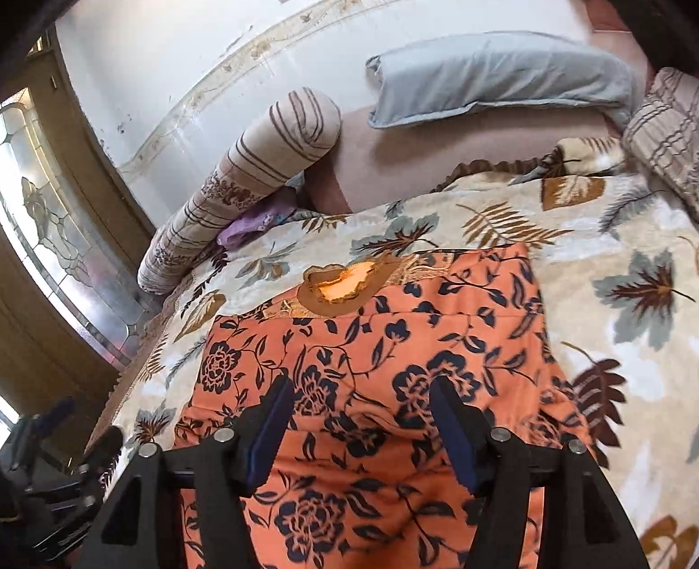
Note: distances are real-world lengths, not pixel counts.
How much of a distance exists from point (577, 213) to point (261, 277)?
576mm

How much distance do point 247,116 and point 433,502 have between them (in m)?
1.026

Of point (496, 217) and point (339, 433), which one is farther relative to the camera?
point (496, 217)

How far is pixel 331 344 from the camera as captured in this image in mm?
307

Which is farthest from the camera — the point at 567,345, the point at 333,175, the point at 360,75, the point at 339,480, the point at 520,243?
the point at 360,75

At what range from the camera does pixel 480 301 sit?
26.6cm

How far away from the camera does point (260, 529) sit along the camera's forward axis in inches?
6.65

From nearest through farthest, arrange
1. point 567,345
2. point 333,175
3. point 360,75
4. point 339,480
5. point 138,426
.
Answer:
1. point 339,480
2. point 567,345
3. point 138,426
4. point 333,175
5. point 360,75

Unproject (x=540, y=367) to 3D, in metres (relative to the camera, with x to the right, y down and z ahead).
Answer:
(0.157, 0.065, 0.182)

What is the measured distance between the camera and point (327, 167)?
0.572 m

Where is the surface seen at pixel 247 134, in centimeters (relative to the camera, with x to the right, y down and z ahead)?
(-18.4, -27.3, 42.8)

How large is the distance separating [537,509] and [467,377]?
0.127 meters

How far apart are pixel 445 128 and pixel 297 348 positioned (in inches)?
18.15

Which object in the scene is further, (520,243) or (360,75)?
(360,75)

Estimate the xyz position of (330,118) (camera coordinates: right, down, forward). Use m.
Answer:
(-0.039, -0.327, 0.477)

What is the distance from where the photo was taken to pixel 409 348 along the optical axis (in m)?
0.251

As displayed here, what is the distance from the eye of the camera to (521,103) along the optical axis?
34.9 cm

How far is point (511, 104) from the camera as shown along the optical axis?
359mm

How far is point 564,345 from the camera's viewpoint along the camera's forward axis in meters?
0.200

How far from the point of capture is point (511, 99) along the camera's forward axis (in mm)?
351

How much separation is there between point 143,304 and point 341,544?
3.918ft

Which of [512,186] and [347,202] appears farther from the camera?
[347,202]

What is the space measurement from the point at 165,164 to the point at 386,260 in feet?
3.603
